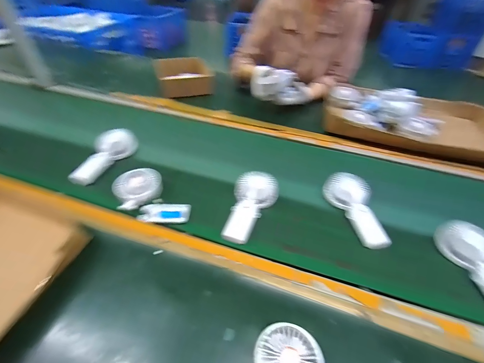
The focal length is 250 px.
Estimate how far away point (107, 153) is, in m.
0.618
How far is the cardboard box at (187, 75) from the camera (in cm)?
99.8
